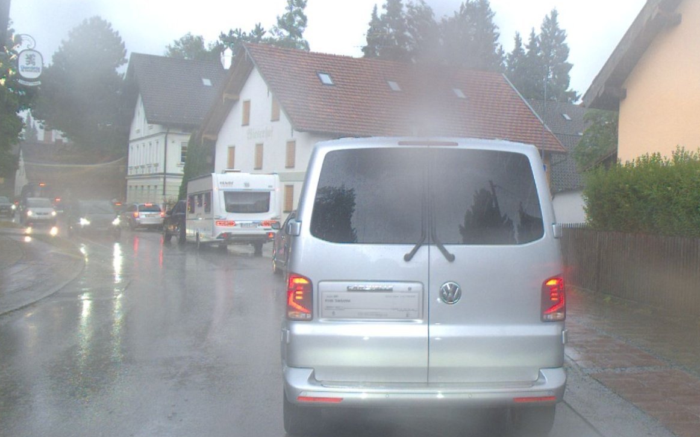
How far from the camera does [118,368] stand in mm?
9675

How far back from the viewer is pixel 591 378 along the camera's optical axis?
5.75 metres

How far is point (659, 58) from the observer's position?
20730 millimetres

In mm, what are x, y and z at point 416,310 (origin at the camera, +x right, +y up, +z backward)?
(405, -528, -5863)

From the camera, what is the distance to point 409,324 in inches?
231

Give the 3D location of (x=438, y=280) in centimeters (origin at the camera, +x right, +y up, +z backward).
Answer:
(53, -36, -587)

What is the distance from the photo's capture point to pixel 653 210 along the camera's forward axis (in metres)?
14.6

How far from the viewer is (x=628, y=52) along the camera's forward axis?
20862 millimetres

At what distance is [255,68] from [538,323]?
47.1m

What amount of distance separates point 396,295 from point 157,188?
6749cm

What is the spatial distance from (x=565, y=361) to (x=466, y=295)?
712 millimetres

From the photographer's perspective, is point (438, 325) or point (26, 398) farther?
point (26, 398)

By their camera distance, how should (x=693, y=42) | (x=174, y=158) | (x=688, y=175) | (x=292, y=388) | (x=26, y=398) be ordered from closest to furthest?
(x=292, y=388)
(x=26, y=398)
(x=688, y=175)
(x=693, y=42)
(x=174, y=158)

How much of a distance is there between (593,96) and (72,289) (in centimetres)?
1189

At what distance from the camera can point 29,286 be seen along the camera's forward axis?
19184 mm

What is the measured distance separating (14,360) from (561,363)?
6638 mm

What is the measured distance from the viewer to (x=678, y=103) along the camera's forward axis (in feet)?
65.8

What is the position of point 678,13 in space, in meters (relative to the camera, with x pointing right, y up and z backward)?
(6.95, 4.13, -20.11)

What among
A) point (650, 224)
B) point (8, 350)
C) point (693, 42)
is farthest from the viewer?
point (693, 42)

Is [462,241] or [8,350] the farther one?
[8,350]

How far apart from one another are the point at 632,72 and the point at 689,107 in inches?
82.8

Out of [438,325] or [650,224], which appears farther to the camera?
[650,224]

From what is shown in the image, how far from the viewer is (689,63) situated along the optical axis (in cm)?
1980
